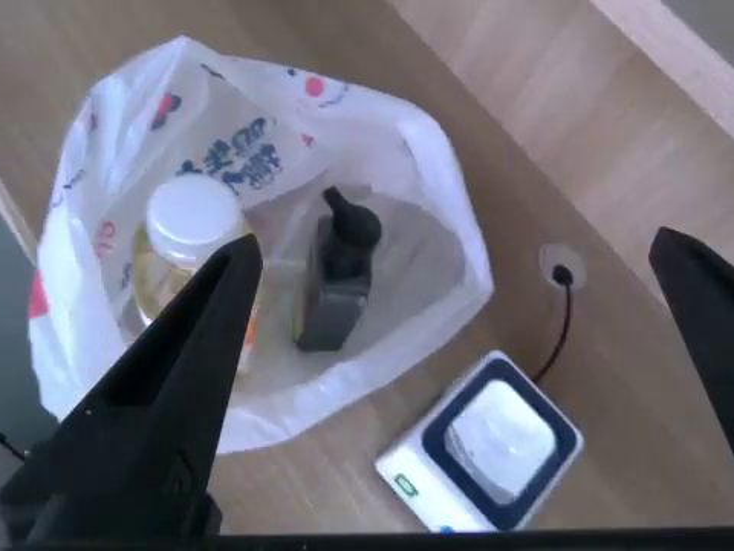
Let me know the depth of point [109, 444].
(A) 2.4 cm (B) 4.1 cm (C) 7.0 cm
(C) 7.0 cm
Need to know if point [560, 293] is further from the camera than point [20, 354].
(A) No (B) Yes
(A) No
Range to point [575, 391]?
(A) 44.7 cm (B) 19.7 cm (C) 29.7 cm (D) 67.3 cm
(A) 44.7 cm
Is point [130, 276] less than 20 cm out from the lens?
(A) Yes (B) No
(B) No
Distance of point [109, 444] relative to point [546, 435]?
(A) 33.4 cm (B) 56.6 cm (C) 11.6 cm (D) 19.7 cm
(A) 33.4 cm
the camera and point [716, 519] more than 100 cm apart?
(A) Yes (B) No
(B) No
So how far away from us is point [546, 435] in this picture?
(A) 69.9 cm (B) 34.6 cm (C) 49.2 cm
(B) 34.6 cm
